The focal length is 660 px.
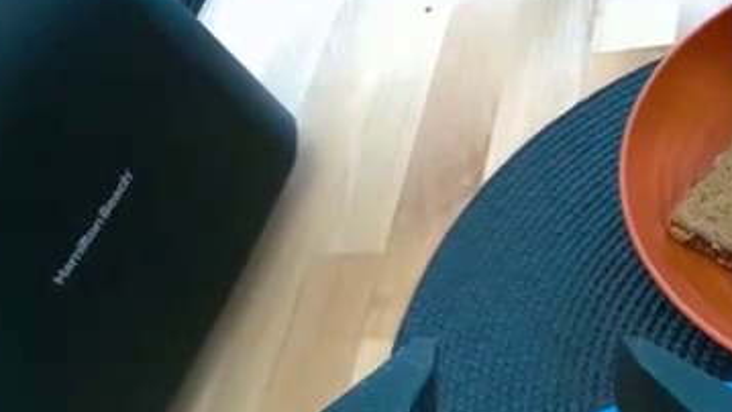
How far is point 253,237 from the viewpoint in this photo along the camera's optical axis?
0.374 metres

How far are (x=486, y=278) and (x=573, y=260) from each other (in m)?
0.042

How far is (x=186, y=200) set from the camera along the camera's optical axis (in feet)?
1.113

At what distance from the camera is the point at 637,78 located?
32.3cm

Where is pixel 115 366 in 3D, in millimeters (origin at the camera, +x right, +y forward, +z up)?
(-114, 320, -75)

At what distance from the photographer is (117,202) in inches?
12.28

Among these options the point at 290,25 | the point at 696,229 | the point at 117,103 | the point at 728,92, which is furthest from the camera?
the point at 290,25

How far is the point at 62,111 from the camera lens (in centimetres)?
29.1

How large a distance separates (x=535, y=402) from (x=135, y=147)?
8.24 inches

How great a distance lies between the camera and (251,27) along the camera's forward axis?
52.7 cm

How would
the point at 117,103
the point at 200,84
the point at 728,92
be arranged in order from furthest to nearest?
the point at 200,84
the point at 117,103
the point at 728,92

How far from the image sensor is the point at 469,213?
33.0 cm

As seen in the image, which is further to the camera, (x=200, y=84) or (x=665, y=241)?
(x=200, y=84)

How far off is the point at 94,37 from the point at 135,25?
20mm

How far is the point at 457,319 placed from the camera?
301 millimetres

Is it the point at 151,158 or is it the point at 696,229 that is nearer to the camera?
the point at 696,229

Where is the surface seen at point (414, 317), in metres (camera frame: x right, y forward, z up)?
(0.024, 0.314, -0.053)

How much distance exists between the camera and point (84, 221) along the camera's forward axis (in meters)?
0.302

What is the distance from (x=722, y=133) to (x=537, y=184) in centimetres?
8.9

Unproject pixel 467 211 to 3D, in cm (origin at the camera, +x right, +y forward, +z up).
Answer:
(5.2, 33.2, -0.3)

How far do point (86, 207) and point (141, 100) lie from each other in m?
0.053

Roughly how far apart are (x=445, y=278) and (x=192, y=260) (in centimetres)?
12.7
